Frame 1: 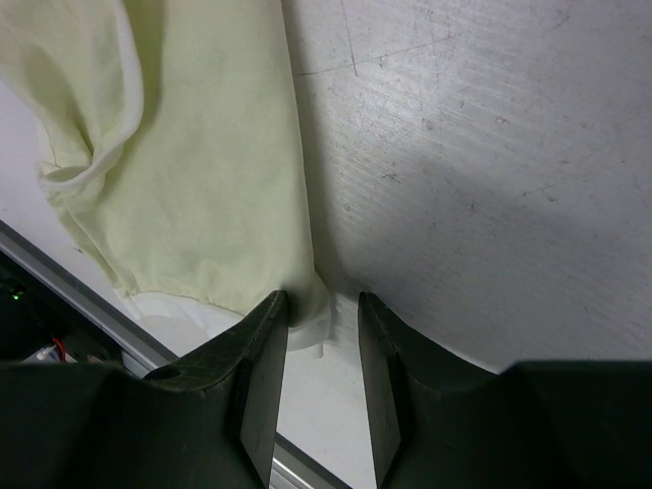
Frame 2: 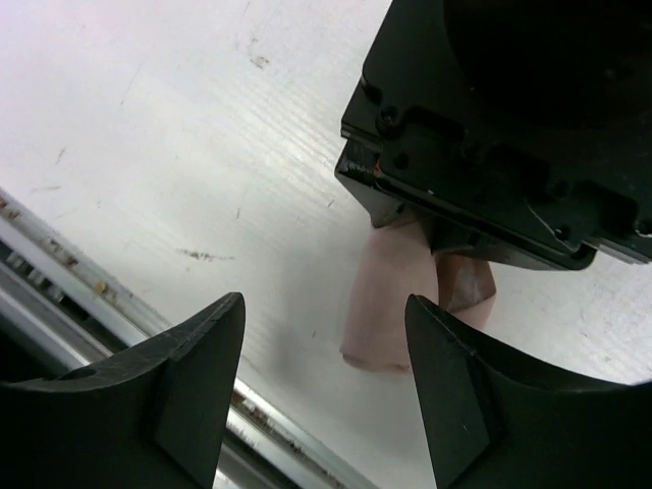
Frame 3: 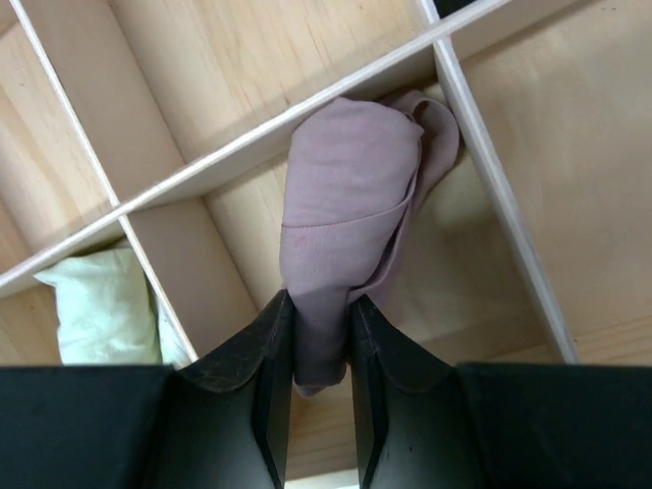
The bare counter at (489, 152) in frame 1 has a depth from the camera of 10.2 cm.
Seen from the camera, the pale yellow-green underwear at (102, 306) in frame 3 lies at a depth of 15.7 cm.
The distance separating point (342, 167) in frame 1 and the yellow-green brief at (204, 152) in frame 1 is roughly 5.8 cm.
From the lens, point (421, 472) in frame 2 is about 19.7 cm away.
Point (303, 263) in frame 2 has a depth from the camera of 20.6 cm.
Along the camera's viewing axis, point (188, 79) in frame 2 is 21.4 cm out.
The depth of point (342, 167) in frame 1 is 12.7 cm.
